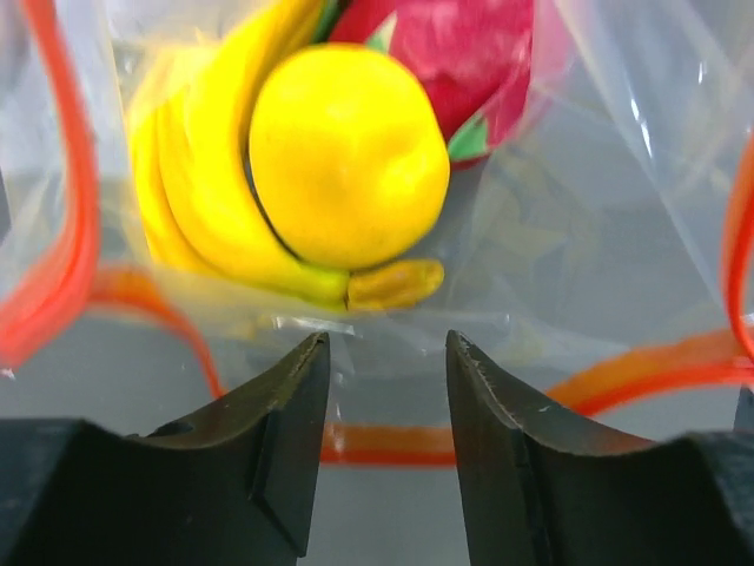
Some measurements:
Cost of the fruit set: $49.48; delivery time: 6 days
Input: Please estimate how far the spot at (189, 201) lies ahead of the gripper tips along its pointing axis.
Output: Approx. 50 mm
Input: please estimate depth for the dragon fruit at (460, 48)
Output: Approx. 171 mm
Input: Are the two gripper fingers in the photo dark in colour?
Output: Yes, they are.
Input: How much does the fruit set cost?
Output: $49.48
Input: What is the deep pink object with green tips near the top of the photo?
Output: It looks like a dragon fruit.
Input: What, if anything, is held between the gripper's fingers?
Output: Nothing; the gripper is open.
